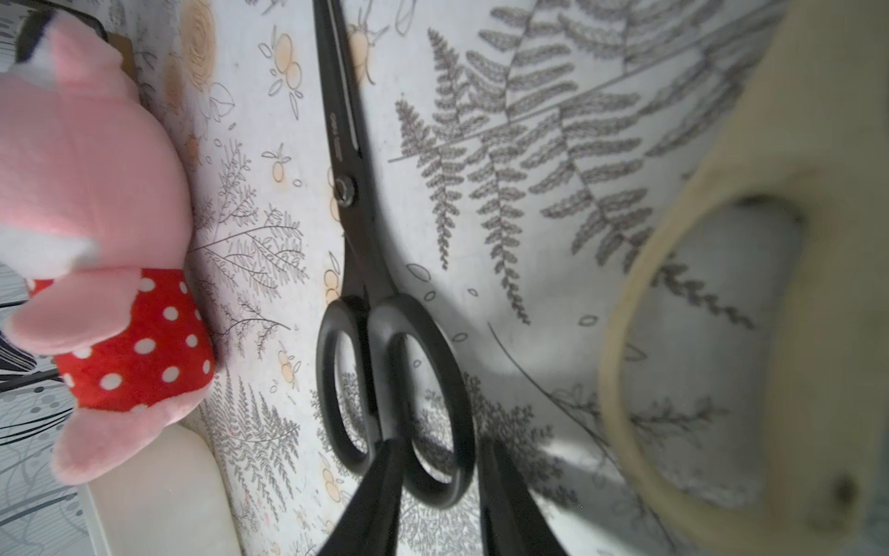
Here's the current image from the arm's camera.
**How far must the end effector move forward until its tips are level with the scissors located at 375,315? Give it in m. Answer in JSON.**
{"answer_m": 0.025}

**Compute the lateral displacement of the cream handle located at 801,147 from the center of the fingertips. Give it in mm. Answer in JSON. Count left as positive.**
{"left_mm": -53}

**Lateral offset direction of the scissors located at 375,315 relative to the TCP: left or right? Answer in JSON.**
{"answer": "left"}

